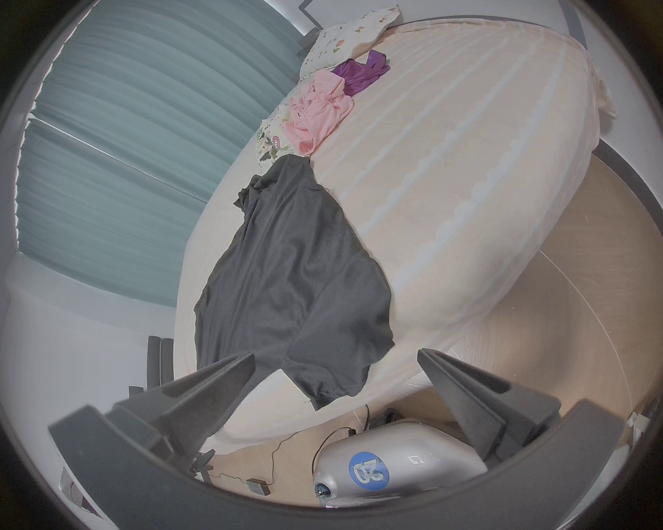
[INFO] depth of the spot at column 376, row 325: 156 mm
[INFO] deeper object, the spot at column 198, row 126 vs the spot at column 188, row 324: the spot at column 198, row 126
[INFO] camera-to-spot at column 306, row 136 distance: 337 mm
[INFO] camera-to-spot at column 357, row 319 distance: 170 mm
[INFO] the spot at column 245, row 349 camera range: 278 mm
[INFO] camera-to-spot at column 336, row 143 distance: 315 mm
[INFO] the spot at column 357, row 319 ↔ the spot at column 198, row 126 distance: 1789 mm
